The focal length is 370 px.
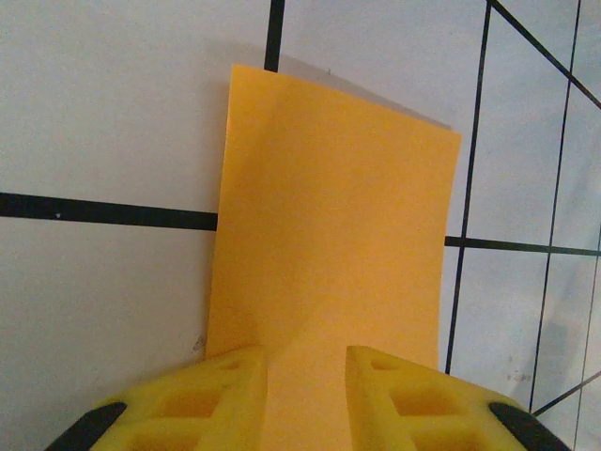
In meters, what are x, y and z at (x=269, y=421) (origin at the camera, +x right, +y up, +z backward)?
(-0.008, -0.051, -0.097)

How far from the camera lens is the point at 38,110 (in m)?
0.063

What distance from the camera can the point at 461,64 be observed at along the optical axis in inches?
5.56

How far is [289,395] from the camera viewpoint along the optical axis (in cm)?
10.0

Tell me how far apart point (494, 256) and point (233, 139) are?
5.53 inches

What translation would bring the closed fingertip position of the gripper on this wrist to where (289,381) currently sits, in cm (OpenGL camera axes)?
(-0.4, -0.7, -0.6)

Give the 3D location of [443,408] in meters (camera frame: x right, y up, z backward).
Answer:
(0.027, -0.034, -0.069)

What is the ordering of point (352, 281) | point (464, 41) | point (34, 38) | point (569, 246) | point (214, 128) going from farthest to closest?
1. point (569, 246)
2. point (464, 41)
3. point (352, 281)
4. point (214, 128)
5. point (34, 38)

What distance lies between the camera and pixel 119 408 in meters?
0.063

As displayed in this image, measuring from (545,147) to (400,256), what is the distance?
133 mm

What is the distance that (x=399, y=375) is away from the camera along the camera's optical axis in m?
0.074

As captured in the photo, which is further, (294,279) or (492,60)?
(492,60)

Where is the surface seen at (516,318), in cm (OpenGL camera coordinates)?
(11.5, -4.7, -19.4)

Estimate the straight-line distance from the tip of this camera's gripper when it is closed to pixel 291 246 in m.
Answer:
0.030

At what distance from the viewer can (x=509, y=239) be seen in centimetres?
18.0

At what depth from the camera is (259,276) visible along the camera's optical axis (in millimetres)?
92

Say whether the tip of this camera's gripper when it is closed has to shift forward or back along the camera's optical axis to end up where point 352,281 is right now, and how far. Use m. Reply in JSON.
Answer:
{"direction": "forward", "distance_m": 0.018}

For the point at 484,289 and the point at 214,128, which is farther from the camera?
the point at 484,289

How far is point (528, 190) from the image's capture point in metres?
0.189

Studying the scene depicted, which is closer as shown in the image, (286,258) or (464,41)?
(286,258)

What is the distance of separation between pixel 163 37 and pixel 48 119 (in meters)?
0.028

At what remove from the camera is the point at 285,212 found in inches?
3.73

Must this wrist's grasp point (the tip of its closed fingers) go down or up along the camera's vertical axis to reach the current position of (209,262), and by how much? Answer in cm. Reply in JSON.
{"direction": "up", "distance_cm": 2.6}

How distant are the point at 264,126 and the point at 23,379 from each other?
0.227 ft

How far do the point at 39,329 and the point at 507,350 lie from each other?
0.203m

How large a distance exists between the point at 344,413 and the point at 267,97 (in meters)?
0.095

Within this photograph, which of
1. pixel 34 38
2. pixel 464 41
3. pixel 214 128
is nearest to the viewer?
pixel 34 38
